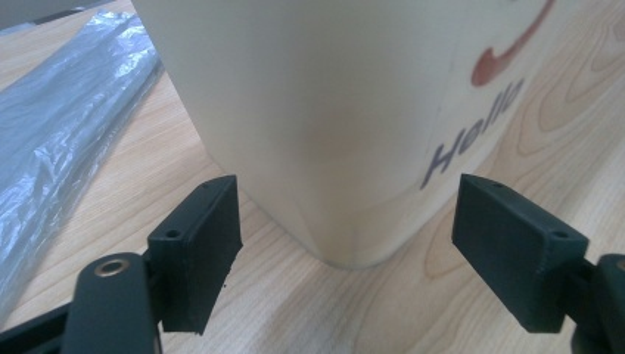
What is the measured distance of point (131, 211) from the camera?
0.171 metres

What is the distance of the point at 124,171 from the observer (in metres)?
0.191

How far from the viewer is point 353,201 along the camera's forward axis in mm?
102

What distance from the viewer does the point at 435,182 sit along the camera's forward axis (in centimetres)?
11.4

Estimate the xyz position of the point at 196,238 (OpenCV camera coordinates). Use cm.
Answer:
(-2.6, 1.4, 7.1)

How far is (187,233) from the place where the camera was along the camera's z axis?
0.069 meters

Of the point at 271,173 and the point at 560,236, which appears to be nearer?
the point at 560,236

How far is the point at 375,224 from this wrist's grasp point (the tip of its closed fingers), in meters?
0.016

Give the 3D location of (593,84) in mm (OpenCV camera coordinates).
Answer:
(195, -64, 221)

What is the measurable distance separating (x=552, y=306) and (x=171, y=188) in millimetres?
175

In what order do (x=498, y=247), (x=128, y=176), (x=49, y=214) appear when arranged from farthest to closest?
1. (x=128, y=176)
2. (x=49, y=214)
3. (x=498, y=247)

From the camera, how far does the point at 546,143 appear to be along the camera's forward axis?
18.7 centimetres

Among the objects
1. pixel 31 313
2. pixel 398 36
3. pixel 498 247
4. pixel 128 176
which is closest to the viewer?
pixel 398 36

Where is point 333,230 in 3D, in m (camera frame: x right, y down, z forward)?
(0.008, 0.020, 0.118)

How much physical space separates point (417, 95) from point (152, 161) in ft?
0.567

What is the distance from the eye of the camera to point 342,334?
12.6cm

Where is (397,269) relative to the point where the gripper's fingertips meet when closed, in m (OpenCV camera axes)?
(0.028, 0.033, 0.028)

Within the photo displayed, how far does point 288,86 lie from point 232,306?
0.107m

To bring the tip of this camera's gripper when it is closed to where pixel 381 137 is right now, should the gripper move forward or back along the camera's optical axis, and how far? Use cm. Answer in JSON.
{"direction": "back", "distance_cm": 4.5}

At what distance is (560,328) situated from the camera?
7.1 centimetres

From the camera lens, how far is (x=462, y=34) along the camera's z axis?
0.069 meters

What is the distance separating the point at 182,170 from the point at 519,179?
0.190 meters

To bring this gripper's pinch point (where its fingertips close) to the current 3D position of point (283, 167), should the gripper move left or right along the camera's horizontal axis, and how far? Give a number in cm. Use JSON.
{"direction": "left", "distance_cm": 1.9}

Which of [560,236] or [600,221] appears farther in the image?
[600,221]

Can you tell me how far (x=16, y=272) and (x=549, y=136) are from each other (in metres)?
0.288

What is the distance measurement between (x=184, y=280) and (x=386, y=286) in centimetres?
9.4

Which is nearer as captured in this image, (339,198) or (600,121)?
(339,198)
